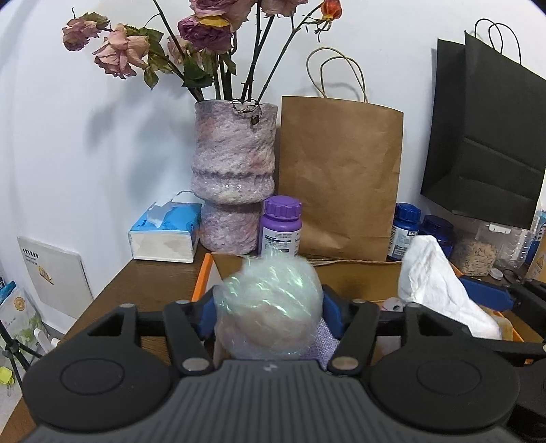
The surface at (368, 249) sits 42 cm from the camera.
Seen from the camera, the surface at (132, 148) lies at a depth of 47 cm.
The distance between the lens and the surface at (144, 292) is 31 cm.
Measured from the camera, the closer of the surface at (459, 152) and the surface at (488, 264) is the surface at (459, 152).
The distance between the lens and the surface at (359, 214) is 40 cm.
